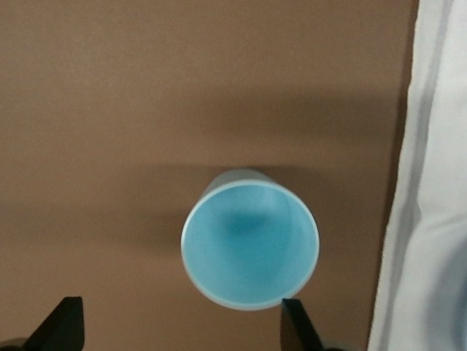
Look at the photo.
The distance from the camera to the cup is 10.7 inches.
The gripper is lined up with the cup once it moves 1.7 inches right and 0.5 inches up.
